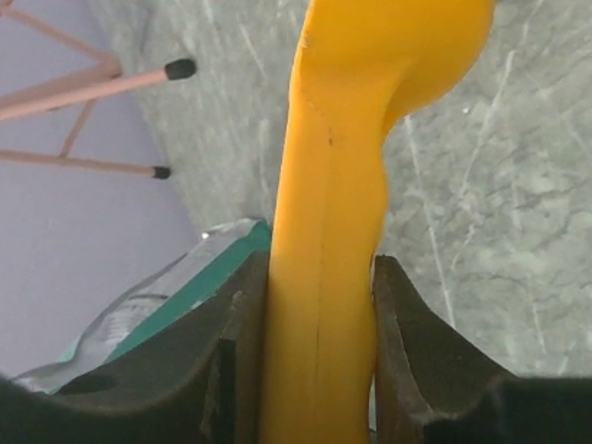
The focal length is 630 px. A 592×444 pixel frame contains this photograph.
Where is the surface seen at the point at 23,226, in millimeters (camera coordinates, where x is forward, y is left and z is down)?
(925, 383, 5)

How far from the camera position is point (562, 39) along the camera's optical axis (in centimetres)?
22.3

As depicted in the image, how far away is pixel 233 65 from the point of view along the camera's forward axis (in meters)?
0.533

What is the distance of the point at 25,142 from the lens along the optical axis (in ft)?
3.062

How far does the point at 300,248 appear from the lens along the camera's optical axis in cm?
12.5

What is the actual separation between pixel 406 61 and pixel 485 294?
232 mm

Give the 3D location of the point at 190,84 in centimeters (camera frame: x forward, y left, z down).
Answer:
(66.5, 11.0, -14.5)

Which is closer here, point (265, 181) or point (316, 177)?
point (316, 177)

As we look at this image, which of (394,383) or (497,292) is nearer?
(394,383)

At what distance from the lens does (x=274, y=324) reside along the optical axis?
120mm

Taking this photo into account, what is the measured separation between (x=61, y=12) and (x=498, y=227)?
2.852ft

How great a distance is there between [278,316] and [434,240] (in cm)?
26.1

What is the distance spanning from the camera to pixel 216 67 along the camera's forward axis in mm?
573

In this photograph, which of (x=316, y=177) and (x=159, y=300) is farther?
(x=159, y=300)

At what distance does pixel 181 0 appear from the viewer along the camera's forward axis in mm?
578

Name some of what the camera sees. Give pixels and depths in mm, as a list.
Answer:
- scoop (369, 88): 136 mm

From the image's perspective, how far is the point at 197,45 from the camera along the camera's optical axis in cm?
59.3

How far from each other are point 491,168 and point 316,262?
194 millimetres
